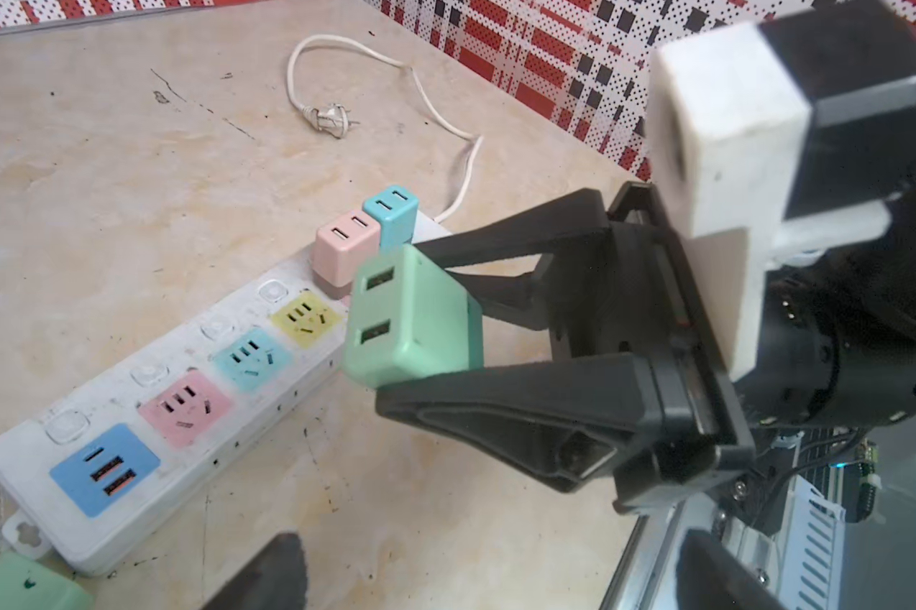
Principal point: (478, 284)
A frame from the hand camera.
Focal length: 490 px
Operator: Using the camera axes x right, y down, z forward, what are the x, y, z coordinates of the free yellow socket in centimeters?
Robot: [-12.5, 2.1, 32.5]
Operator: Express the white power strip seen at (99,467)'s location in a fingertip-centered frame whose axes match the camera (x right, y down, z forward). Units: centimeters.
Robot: [-19.2, 3.3, 14.4]
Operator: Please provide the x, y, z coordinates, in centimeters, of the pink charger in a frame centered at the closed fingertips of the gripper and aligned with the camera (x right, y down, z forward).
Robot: [-9.2, -7.7, 22.3]
